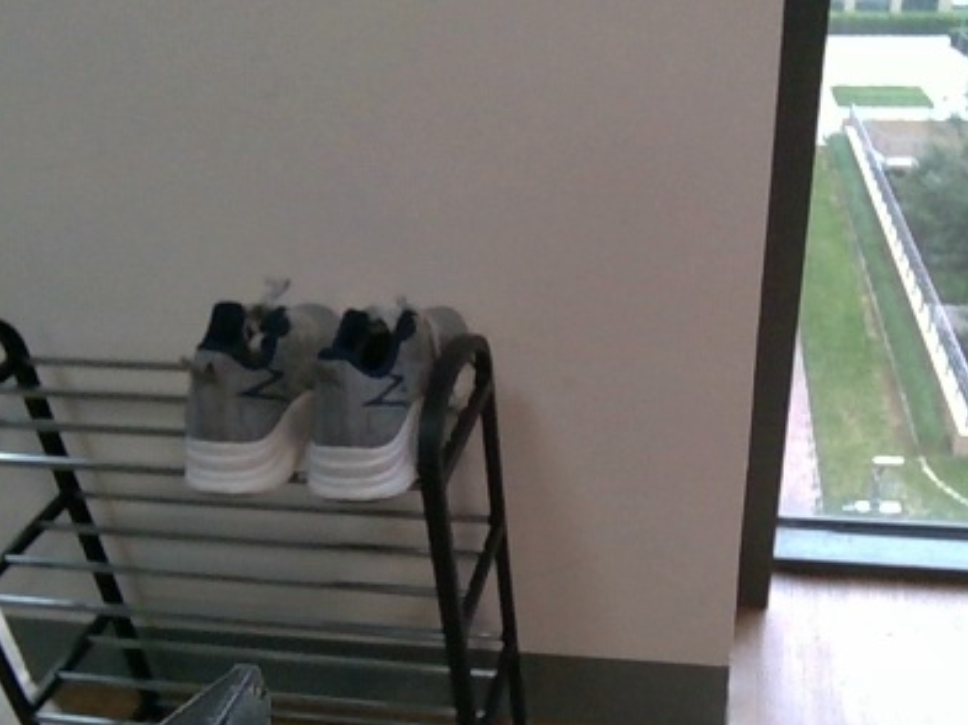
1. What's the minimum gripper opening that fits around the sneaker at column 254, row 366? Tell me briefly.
About 8.9 cm across.
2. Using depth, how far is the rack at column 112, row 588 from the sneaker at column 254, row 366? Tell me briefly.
They're about 36.4 cm apart.
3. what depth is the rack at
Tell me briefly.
That's 94.2 cm.
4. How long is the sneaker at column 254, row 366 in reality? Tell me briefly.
I'd guess 14.3 cm.
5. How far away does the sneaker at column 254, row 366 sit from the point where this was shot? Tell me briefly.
I'd estimate 71.7 cm.
